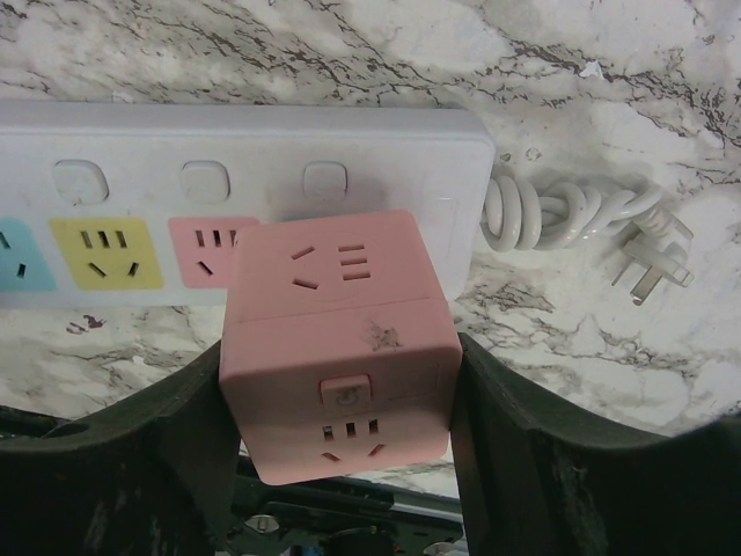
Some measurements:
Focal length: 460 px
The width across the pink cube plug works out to 0.057 m.
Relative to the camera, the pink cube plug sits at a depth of 0.107 m.
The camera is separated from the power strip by 0.153 m.
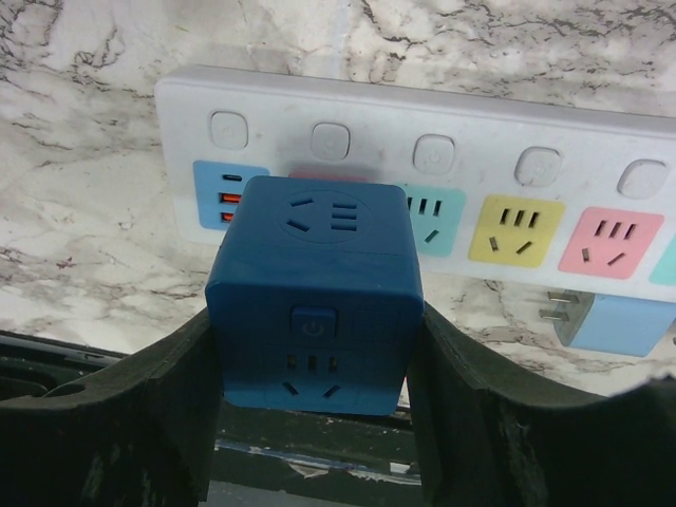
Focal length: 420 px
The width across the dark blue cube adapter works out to 0.059 m.
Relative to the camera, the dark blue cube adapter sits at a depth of 0.114 m.
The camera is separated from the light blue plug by 0.210 m.
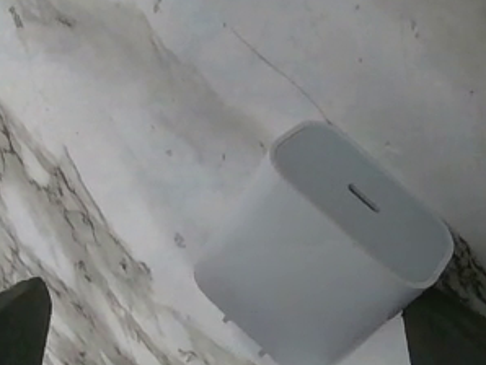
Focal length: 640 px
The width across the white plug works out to 0.038 m.
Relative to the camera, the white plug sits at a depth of 0.125 m.
